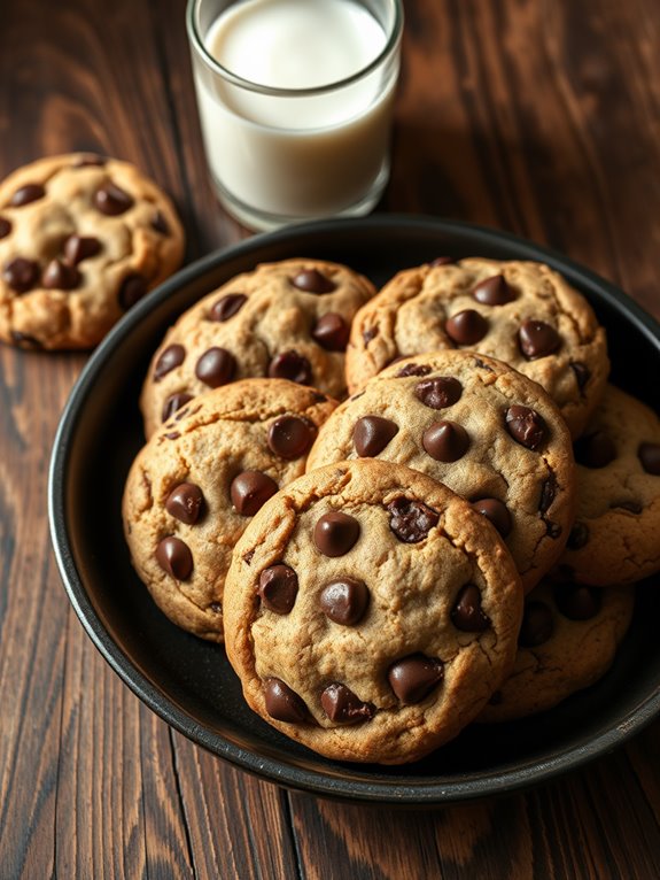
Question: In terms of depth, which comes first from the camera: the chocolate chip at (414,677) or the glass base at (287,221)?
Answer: chocolate chip

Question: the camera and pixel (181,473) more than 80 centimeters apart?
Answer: No

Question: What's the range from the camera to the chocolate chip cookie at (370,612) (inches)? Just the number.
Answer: 15.3

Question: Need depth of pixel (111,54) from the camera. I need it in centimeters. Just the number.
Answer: 57.5

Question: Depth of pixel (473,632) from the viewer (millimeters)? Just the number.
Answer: 388

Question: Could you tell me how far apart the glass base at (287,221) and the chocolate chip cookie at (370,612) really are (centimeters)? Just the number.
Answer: 18.5

